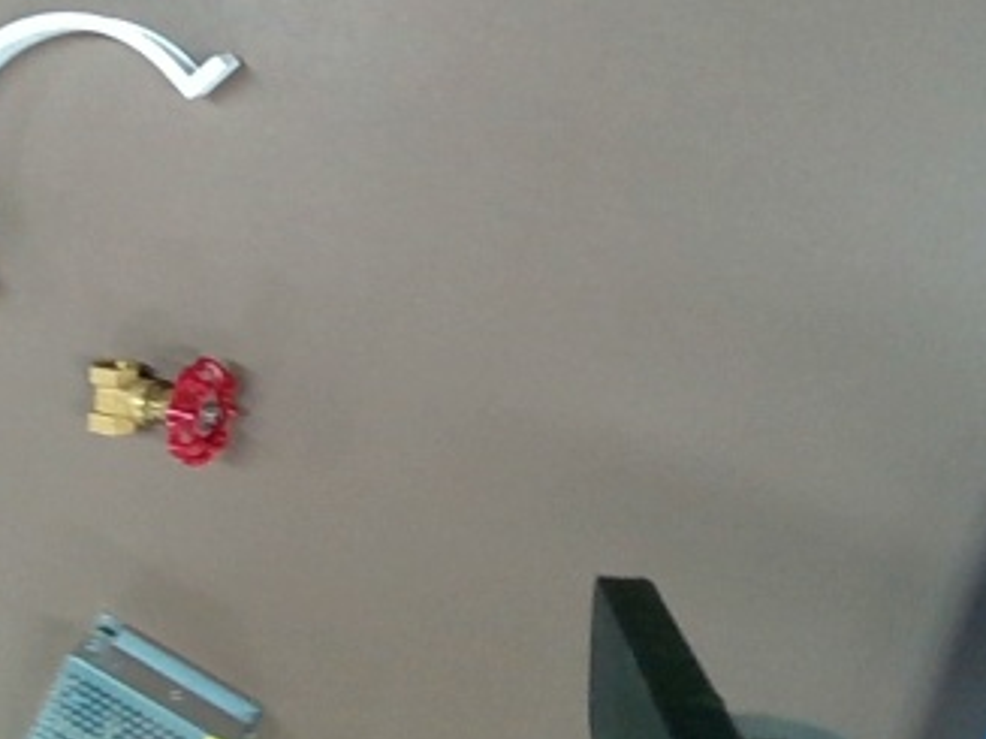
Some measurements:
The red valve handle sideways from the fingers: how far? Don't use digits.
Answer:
Five centimetres to the left.
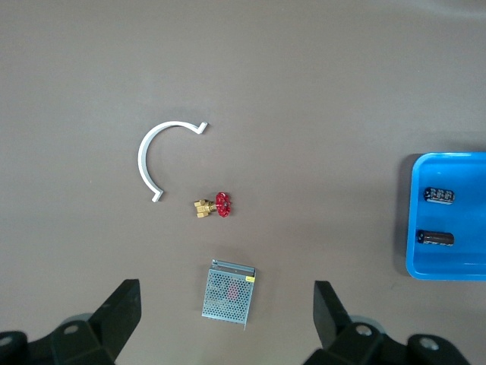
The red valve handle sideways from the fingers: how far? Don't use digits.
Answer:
Three centimetres to the left.
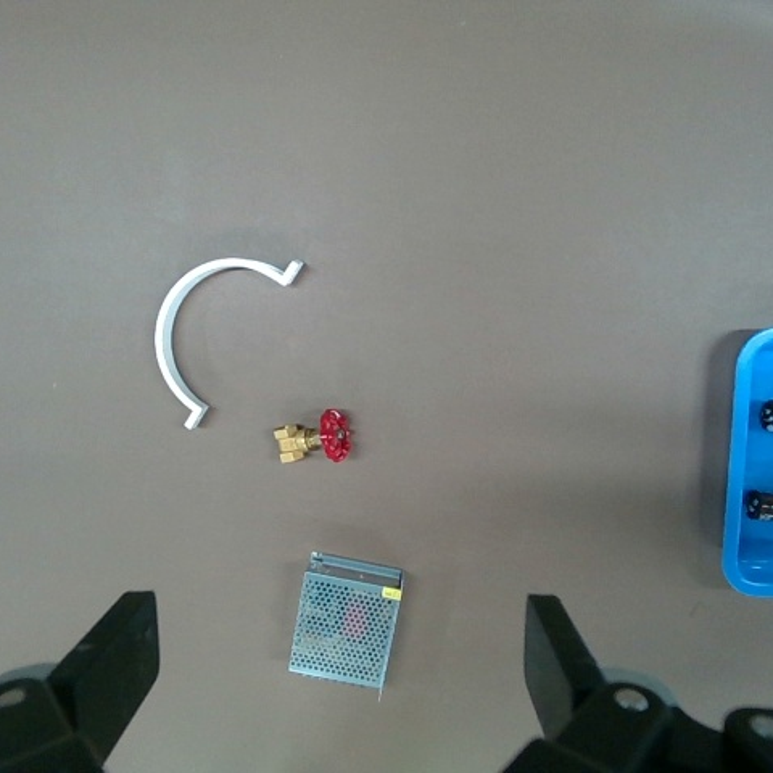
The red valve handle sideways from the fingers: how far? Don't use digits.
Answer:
Three centimetres to the left.
